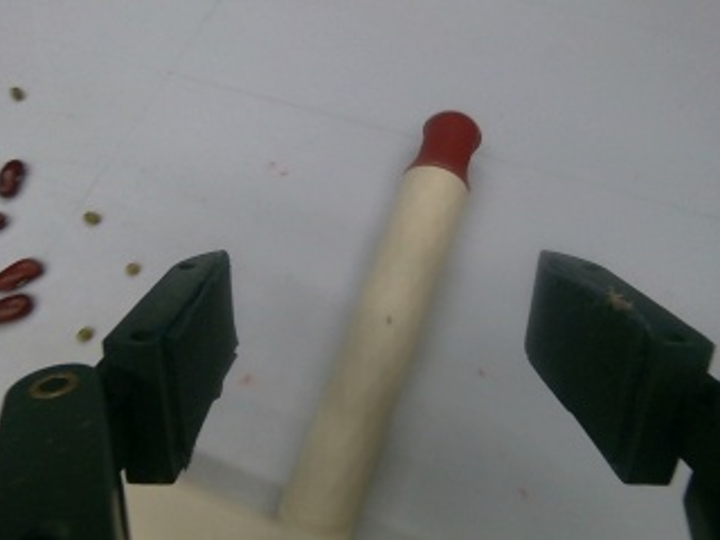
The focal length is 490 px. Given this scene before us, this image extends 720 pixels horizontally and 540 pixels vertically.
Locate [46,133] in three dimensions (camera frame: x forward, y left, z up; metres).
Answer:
(0.185, 0.122, 0.053)

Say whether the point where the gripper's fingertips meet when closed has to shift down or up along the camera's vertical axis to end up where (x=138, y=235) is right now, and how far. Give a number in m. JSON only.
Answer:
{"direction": "up", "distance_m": 0.019}

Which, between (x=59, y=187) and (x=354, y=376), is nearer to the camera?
(x=354, y=376)

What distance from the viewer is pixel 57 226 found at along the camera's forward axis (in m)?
0.168

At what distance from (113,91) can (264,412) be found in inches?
5.72

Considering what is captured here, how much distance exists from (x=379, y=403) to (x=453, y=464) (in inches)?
1.09

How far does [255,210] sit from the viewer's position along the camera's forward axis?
0.573 ft

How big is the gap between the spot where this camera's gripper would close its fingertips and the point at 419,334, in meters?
0.048

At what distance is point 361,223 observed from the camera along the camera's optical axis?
17.4 cm

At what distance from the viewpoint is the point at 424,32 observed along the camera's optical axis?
0.714 ft

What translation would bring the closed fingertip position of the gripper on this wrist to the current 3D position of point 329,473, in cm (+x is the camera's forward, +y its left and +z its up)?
(2.1, 1.3, -4.9)

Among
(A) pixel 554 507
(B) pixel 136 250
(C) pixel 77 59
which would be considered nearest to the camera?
(A) pixel 554 507

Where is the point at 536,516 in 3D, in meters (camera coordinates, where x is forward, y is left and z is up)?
(0.138, -0.049, -0.069)

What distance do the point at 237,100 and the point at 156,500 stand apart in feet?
0.483

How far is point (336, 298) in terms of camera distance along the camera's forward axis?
0.162 meters

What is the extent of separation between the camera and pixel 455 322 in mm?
161

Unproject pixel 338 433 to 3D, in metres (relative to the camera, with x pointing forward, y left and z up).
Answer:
(0.139, 0.006, -0.046)

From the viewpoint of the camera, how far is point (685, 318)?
0.166 m

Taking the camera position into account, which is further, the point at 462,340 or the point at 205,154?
the point at 205,154

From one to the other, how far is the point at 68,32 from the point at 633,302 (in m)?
0.241

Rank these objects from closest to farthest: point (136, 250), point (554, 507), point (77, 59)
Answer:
point (554, 507), point (136, 250), point (77, 59)

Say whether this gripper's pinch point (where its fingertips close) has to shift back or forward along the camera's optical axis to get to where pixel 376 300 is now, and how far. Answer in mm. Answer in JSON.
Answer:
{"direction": "forward", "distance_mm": 44}

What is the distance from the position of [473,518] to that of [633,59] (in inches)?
7.88

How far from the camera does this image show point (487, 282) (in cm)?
16.7

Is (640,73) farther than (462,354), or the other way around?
(640,73)

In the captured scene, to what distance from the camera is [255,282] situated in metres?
0.163
